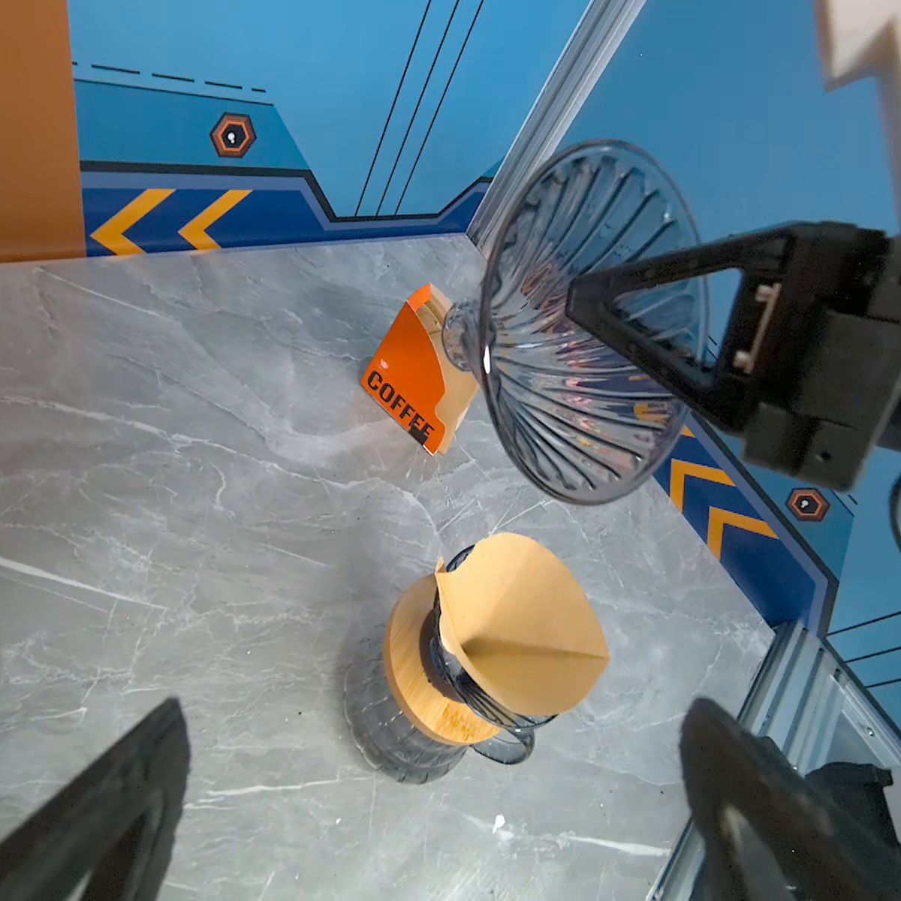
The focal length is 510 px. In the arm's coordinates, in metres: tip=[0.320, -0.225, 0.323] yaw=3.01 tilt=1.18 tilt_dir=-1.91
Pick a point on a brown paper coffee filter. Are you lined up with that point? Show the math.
Brown paper coffee filter: at (514, 616)
Spot straight below the gripper: (211, 832)
Offset right in the image ≈ 0.137 m
Offset up in the image ≈ 0.097 m
Image right, in the arm's axes = (cos(yaw), sin(yaw)) = (cos(3.01), sin(3.01)) = (-0.991, 0.131)
Image up, in the arm's axes = (-sin(yaw), cos(yaw)) = (-0.131, -0.991)
Move = offset right × image right + offset up × image up = 0.137 × (-0.991, 0.131) + 0.097 × (-0.131, -0.991) = (-0.148, -0.078) m
Goal = tip + move = (0.320, -0.225) + (-0.148, -0.078) = (0.172, -0.303) m
Distance to move = √((-0.148)² + (-0.078)²) = 0.167 m
Lined up (within 0.02 m)? 0.167 ≥ 0.02, so no
